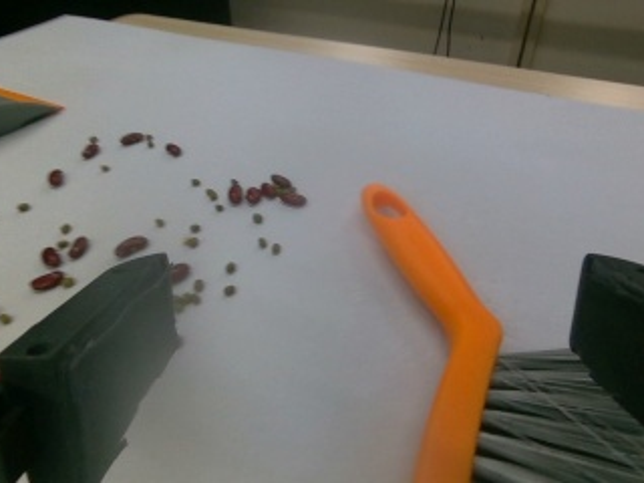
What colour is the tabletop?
The tabletop is white.
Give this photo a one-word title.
Cleanup
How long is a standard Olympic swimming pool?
A standard Olympic swimming pool is 50 metres long.
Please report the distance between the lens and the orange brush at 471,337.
0.169 m
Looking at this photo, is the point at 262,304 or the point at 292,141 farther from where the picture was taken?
The point at 292,141
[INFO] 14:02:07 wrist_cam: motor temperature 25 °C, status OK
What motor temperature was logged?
25 °C
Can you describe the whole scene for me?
A brush with an orange handle and grey bristles lies on a pale table, with dark red and small greenish beans scattered to its left. Two dark gripper fingers reach in from the sides of the view. Part of another orange and grey object shows at the left edge.
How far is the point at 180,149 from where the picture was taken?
0.303 m
